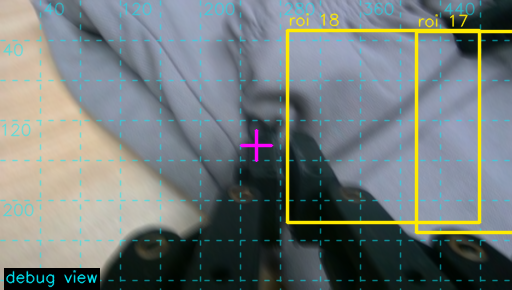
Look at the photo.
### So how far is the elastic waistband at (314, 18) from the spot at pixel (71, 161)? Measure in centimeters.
12.4

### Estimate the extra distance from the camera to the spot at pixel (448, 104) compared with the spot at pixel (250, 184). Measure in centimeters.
5.1

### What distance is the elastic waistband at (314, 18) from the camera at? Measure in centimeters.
11.7

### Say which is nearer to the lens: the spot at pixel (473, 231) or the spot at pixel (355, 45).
spot at pixel (473, 231)

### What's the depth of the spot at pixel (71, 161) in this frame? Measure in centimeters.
11.2

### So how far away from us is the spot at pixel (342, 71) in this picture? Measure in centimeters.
9.9

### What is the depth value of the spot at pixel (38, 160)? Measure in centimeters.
11.2

